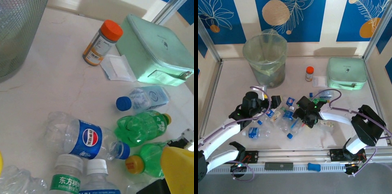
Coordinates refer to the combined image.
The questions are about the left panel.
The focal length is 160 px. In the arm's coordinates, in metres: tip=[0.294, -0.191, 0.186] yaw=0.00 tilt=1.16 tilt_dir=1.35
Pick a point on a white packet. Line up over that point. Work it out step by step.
White packet: pixel (117, 66)
Where the gripper would land: (31, 187)
Error right in the image ≈ 0.199 m
Error up in the image ≈ 0.328 m
Image right, in the arm's axes = (cos(yaw), sin(yaw)) = (cos(0.00), sin(0.00)) = (1.000, 0.000)
Image up, in the arm's axes = (-sin(yaw), cos(yaw)) = (0.000, 1.000)
Move = error right · image right + error up · image up = 0.199 · (1.000, 0.000) + 0.328 · (0.000, 1.000) = (0.199, 0.328) m
Goal = tip + move = (0.294, -0.191) + (0.199, 0.328) = (0.493, 0.137) m
Length of the move = √(0.199² + 0.328²) = 0.384 m
Lined up to begin with (within 0.02 m)? 0.384 ≥ 0.02, so no
